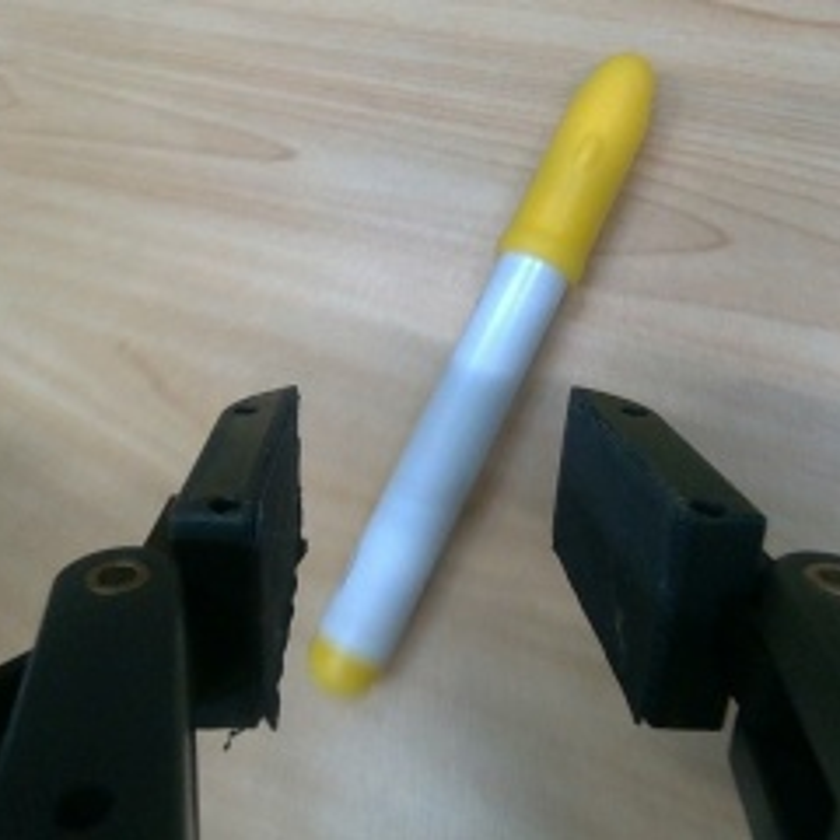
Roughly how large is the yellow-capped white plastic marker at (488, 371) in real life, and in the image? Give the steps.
Real size ~ 13.2 cm
Endpoints: (337, 690), (637, 57)
Apparent size = sqrt((637 - 337)**2 + (690 - 57)**2) = 700 px
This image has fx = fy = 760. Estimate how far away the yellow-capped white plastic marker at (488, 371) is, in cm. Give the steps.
Depth = focal length * real size / apparent size = 760 * 13.2 / 700 = 14.3 cm
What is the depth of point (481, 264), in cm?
16.1
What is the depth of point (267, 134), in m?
0.18
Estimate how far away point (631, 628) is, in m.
0.08
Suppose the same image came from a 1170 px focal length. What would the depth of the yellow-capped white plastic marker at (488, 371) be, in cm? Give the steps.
Depth = focal length * real size / apparent size = 1170 * 13.2 / 700 = 22.1 cm
